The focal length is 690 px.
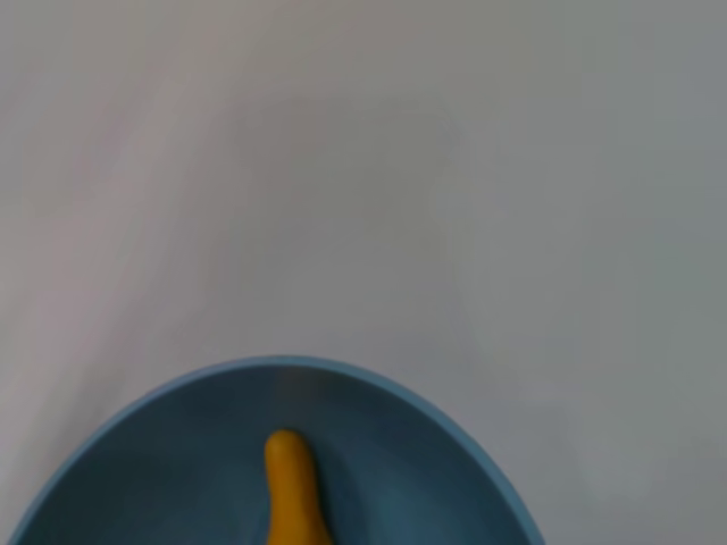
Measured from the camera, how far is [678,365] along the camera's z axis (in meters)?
0.24

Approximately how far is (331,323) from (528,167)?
0.11 metres

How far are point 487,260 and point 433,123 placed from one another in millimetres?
79

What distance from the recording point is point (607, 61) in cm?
31.9

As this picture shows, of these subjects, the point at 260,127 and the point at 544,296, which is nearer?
the point at 544,296

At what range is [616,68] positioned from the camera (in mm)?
316

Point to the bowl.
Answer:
(158, 454)

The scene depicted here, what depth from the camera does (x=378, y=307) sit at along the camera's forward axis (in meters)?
0.28

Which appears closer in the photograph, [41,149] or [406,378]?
[406,378]

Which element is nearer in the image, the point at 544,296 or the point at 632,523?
the point at 632,523

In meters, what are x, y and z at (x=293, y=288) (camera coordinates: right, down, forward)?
(-0.033, 0.006, 0.291)

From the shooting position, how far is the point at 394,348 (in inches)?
10.58

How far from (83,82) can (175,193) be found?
10.8cm

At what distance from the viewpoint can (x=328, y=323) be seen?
0.28 metres

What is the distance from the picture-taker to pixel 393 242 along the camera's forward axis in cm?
29.3

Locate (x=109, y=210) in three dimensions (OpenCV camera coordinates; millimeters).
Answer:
(-125, -30, 331)

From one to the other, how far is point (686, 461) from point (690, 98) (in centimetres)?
15.9

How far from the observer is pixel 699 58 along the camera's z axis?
310 mm
